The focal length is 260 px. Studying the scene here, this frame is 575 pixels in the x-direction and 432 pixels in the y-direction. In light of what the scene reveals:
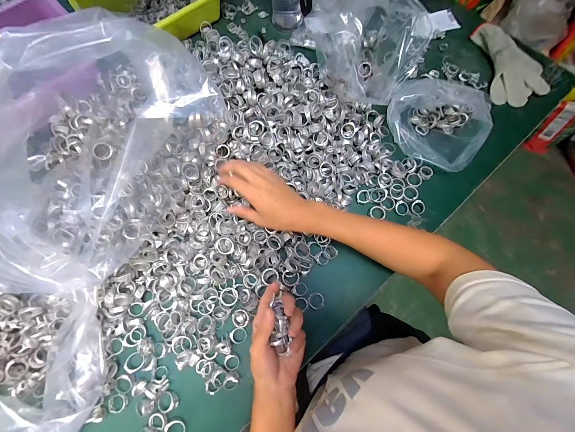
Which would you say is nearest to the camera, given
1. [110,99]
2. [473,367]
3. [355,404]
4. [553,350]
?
[553,350]

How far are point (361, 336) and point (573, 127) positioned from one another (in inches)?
63.22

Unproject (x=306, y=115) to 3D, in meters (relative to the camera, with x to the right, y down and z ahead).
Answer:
(0.031, -0.165, 0.424)

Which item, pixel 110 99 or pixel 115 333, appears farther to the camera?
pixel 110 99

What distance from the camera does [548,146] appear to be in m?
1.406

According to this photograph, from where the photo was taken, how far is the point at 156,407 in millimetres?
360

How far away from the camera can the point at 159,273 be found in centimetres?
39.2

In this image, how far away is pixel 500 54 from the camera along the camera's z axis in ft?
1.710

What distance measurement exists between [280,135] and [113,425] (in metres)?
0.489

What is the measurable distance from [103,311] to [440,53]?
31.00 inches

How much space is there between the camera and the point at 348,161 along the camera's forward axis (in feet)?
1.532

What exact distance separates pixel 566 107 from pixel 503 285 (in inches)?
61.19

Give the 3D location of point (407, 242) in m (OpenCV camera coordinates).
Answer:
(0.164, 0.036, 0.354)

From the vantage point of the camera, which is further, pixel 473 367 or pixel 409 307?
pixel 409 307

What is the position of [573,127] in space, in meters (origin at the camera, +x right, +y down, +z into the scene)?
(1.395, -0.434, 1.260)

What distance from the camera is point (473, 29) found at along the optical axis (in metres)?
0.555

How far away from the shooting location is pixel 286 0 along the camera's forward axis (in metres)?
0.540

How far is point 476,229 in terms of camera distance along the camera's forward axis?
1314mm

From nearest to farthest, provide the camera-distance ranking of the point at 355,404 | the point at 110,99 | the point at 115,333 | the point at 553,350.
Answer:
1. the point at 553,350
2. the point at 355,404
3. the point at 115,333
4. the point at 110,99

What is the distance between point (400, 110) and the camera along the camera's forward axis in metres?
0.442

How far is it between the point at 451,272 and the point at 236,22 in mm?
655

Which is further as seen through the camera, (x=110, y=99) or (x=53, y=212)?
(x=110, y=99)

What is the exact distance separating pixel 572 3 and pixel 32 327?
6.672 ft
